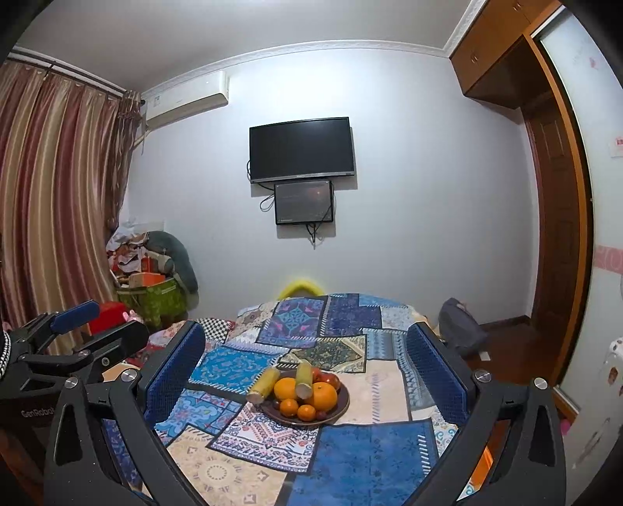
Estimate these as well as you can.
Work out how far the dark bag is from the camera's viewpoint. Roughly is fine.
About 136 cm.
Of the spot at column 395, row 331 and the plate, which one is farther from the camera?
The spot at column 395, row 331.
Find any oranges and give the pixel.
column 324, row 395
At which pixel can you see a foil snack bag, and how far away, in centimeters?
I can't answer that: there isn't a foil snack bag in the photo.
